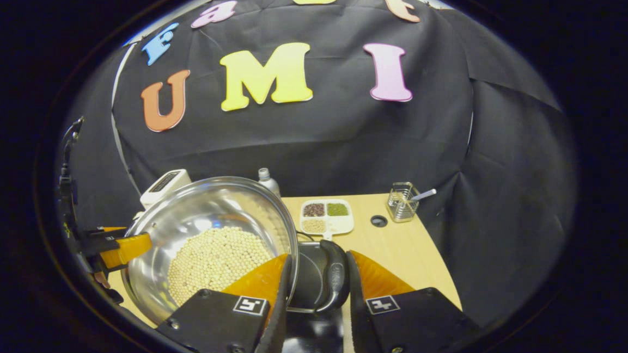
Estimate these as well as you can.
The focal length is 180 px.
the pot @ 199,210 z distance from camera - 224 millimeters
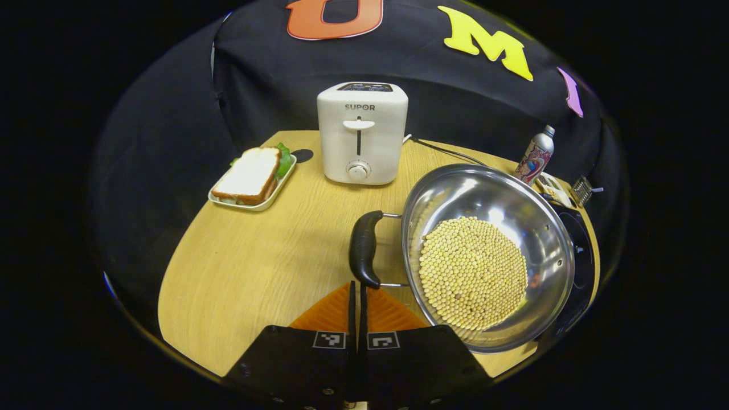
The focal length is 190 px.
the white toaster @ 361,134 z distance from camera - 207 millimeters
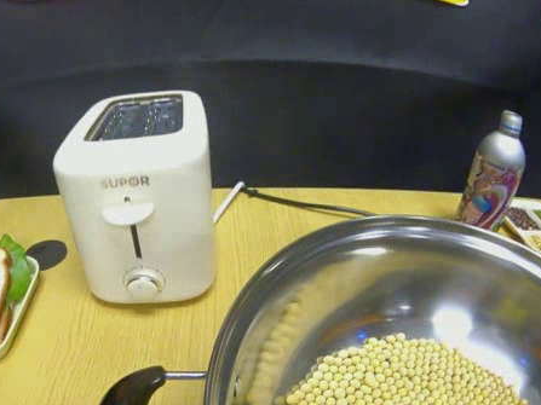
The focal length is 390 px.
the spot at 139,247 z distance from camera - 282 millimeters
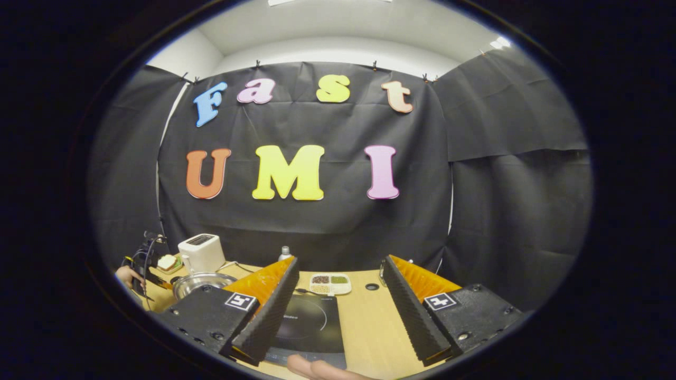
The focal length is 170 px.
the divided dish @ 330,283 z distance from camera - 576 millimeters
